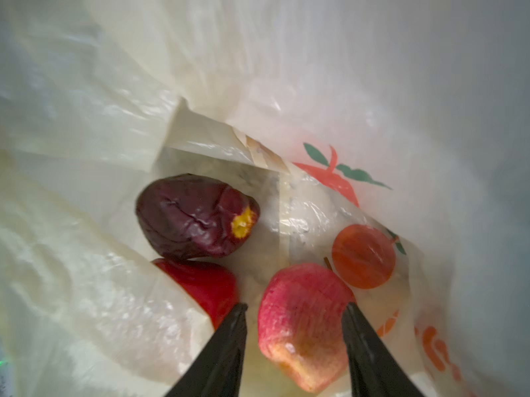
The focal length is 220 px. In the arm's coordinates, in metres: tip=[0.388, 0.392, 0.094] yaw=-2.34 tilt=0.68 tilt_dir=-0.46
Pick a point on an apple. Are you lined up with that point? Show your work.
Apple: pixel (305, 323)
Where the gripper would land if lowered straight down: (306, 309)
Offset right in the picture ≈ 0.000 m
Offset up in the picture ≈ -0.007 m
Picture right, in the arm's axes = (cos(yaw), sin(yaw)) = (cos(-2.34), sin(-2.34)) = (-0.696, -0.718)
Picture up, in the arm's axes = (-sin(yaw), cos(yaw)) = (0.718, -0.696)
Move = offset right × picture right + offset up × picture up = 0.000 × (-0.696, -0.718) + (-0.007) × (0.718, -0.696) = (-0.005, 0.005) m
Goal = tip + move = (0.388, 0.392) + (-0.005, 0.005) = (0.383, 0.397) m
Length of the move = √((-0.005)² + 0.005²) = 0.007 m
Lined up (within 0.02 m)? 0.007 < 0.02, so yes
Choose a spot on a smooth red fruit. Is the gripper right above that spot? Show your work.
Smooth red fruit: pixel (204, 288)
Where the gripper would land if lowered straight down: (306, 309)
Offset right in the picture ≈ -0.066 m
Offset up in the picture ≈ 0.004 m
Picture right, in the arm's axes = (cos(yaw), sin(yaw)) = (cos(-2.34), sin(-2.34)) = (-0.696, -0.718)
Picture up, in the arm's axes = (-sin(yaw), cos(yaw)) = (0.718, -0.696)
Move = offset right × picture right + offset up × picture up = -0.066 × (-0.696, -0.718) + 0.004 × (0.718, -0.696) = (0.049, 0.045) m
Goal = tip + move = (0.388, 0.392) + (0.049, 0.045) = (0.437, 0.437) m
Length of the move = √(0.049² + 0.045²) = 0.067 m
Lined up (within 0.02 m)? 0.067 ≥ 0.02, so no
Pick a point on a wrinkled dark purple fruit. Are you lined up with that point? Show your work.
Wrinkled dark purple fruit: pixel (194, 216)
Where the gripper would land if lowered straight down: (306, 309)
Offset right in the picture ≈ -0.067 m
Offset up in the picture ≈ 0.044 m
Picture right, in the arm's axes = (cos(yaw), sin(yaw)) = (cos(-2.34), sin(-2.34)) = (-0.696, -0.718)
Picture up, in the arm's axes = (-sin(yaw), cos(yaw)) = (0.718, -0.696)
Move = offset right × picture right + offset up × picture up = -0.067 × (-0.696, -0.718) + 0.044 × (0.718, -0.696) = (0.078, 0.017) m
Goal = tip + move = (0.388, 0.392) + (0.078, 0.017) = (0.466, 0.409) m
Length of the move = √(0.078² + 0.017²) = 0.080 m
Lined up (within 0.02 m)? 0.080 ≥ 0.02, so no
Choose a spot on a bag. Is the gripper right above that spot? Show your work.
Bag: pixel (98, 309)
Where the gripper would land if lowered straight down: (306, 309)
Offset right in the picture ≈ -0.095 m
Offset up in the picture ≈ 0.000 m
Picture right, in the arm's axes = (cos(yaw), sin(yaw)) = (cos(-2.34), sin(-2.34)) = (-0.696, -0.718)
Picture up, in the arm's axes = (-sin(yaw), cos(yaw)) = (0.718, -0.696)
Move = offset right × picture right + offset up × picture up = -0.095 × (-0.696, -0.718) + 0.000 × (0.718, -0.696) = (0.066, 0.068) m
Goal = tip + move = (0.388, 0.392) + (0.066, 0.068) = (0.454, 0.460) m
Length of the move = √(0.066² + 0.068²) = 0.095 m
Lined up (within 0.02 m)? 0.095 ≥ 0.02, so no
